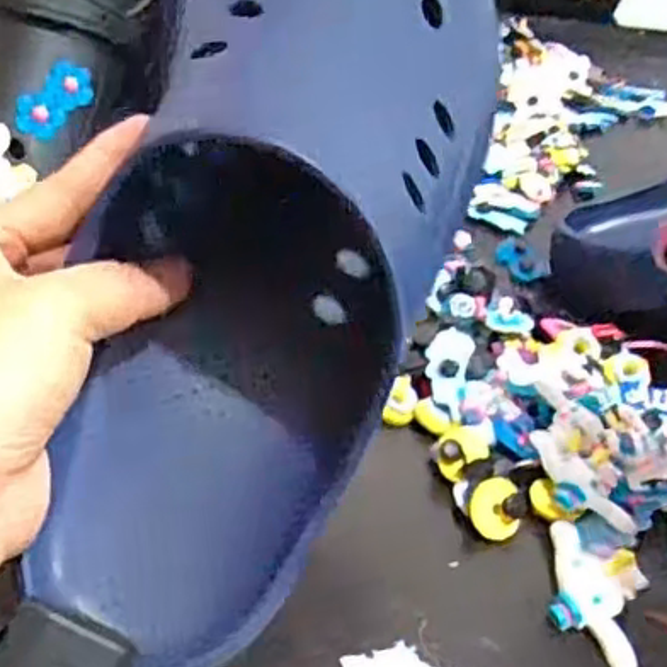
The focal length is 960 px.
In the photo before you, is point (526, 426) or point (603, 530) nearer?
point (603, 530)

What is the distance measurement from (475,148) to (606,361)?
200mm

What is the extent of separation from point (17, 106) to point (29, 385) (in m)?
0.272

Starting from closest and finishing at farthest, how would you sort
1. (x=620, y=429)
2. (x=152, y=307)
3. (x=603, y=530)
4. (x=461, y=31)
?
(x=152, y=307), (x=461, y=31), (x=603, y=530), (x=620, y=429)

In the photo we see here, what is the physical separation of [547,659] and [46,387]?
0.681 ft

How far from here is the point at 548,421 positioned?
44.8 centimetres

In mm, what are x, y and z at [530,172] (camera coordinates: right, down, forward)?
(138, -113, 672)

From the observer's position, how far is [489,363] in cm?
47.7

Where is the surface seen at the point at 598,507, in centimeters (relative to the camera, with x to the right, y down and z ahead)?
(11.0, 7.2, 40.0)

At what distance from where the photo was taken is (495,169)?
0.681 meters

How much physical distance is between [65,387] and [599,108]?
2.139 ft

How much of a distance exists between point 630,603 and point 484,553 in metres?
0.059

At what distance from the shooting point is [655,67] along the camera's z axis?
104.7cm

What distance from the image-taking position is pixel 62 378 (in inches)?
10.79

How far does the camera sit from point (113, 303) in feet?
0.950

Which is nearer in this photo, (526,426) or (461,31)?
(461,31)

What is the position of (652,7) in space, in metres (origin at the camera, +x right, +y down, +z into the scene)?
(0.409, -0.418, 1.222)

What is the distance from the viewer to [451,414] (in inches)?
17.64

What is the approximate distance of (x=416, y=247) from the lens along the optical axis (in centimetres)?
29.4

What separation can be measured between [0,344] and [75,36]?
11.63 inches

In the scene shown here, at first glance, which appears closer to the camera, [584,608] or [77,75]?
[584,608]

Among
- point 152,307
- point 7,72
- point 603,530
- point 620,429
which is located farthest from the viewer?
point 7,72

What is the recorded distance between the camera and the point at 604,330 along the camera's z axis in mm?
523
